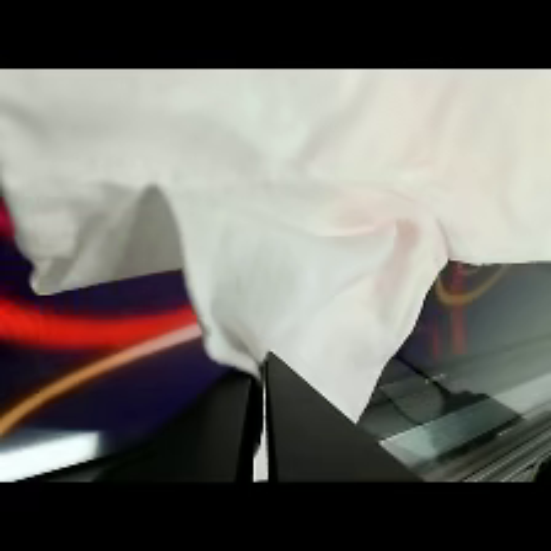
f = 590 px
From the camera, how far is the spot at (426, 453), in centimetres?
~42.9 centimetres

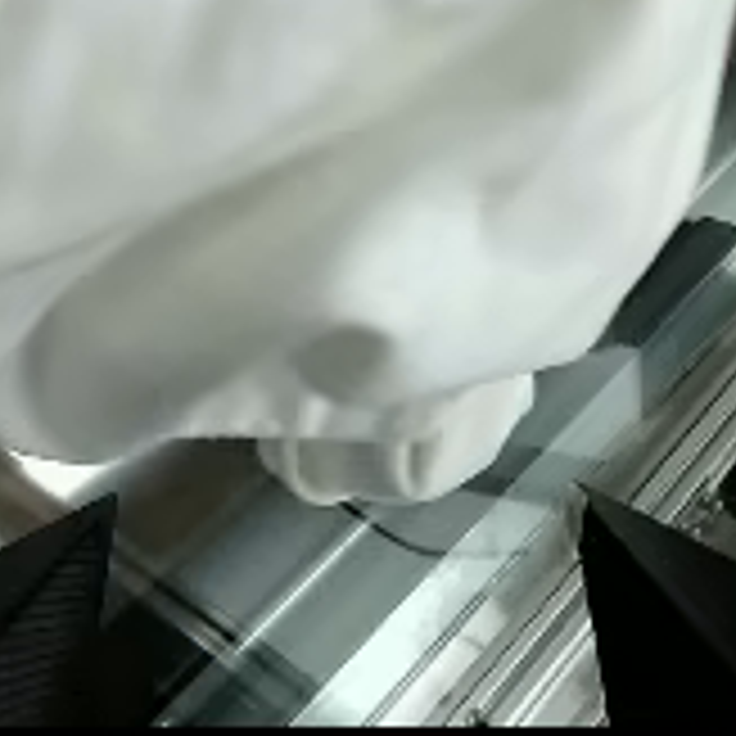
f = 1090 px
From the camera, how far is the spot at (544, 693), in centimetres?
~44.7 centimetres

